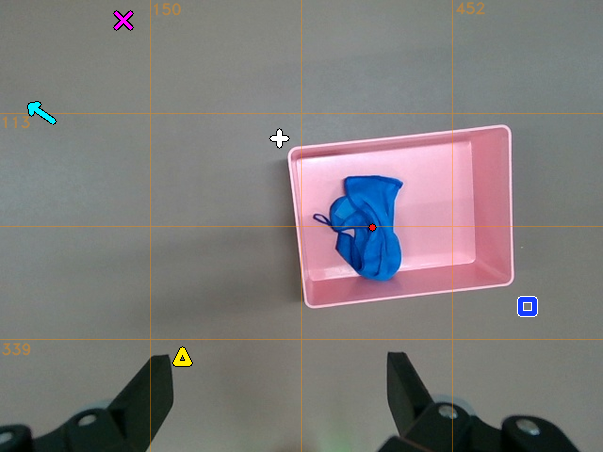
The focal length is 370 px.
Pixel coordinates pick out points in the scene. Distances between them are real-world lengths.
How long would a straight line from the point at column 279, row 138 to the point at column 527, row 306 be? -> ~54.1 cm
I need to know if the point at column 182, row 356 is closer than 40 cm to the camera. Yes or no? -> no
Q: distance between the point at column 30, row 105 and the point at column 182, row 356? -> ~49.9 cm
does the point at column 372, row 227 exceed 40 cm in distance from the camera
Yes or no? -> yes
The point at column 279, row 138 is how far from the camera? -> ~60.9 cm
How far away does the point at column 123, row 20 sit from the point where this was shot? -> ~57.4 cm
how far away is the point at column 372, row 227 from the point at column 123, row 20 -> ~51.9 cm
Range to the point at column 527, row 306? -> ~66.4 cm
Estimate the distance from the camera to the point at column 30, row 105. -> ~59.4 cm
